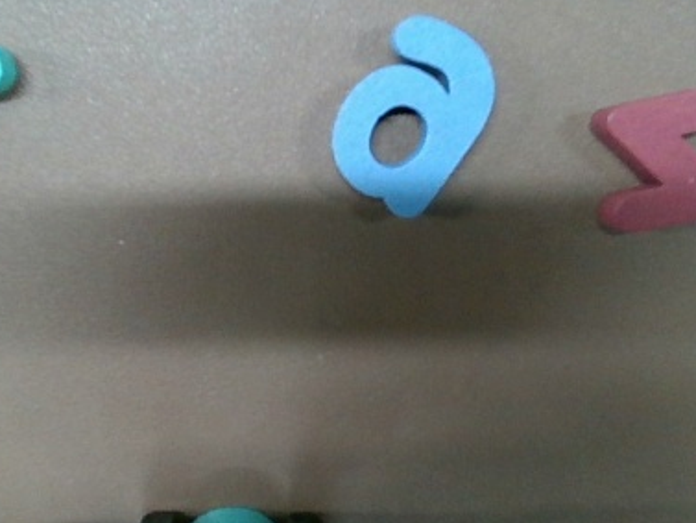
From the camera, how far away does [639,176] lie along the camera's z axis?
144mm

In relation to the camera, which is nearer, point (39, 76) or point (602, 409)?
point (39, 76)

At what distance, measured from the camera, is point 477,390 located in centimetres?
15.1

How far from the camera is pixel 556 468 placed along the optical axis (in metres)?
0.156

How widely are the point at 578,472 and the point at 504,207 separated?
0.197ft

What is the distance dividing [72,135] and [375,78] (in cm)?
5.8

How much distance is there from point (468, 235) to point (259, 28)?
2.21 inches

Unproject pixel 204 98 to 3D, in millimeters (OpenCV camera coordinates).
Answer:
(-27, -31, 134)

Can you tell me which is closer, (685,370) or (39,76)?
(39,76)

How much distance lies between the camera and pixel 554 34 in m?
0.138

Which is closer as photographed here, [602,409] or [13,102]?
[13,102]

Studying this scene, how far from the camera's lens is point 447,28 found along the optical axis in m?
0.129

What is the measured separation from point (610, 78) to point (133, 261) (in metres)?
0.098

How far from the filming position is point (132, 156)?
0.134 m

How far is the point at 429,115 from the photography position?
5.16 inches

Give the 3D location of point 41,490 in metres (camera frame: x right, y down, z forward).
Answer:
(-0.066, 0.049, 0.146)

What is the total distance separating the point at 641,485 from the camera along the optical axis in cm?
15.9

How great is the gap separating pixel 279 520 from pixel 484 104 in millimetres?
95

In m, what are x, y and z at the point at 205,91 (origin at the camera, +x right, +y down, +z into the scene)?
(-0.027, -0.032, 0.134)

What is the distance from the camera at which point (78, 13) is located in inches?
5.07

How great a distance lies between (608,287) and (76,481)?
0.386ft
